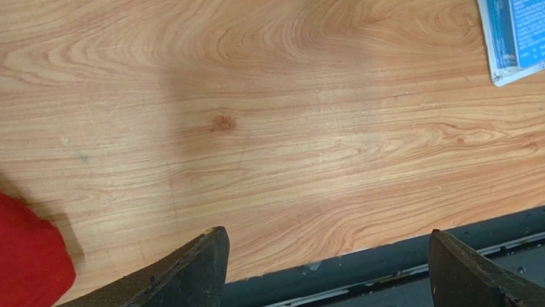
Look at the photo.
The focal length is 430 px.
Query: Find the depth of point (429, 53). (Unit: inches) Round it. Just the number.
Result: 12
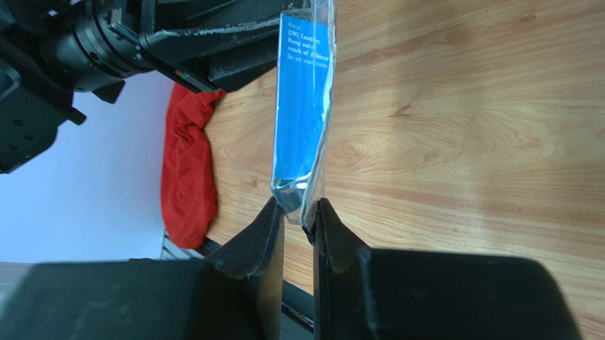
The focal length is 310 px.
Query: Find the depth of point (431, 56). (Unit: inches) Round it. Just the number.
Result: 11
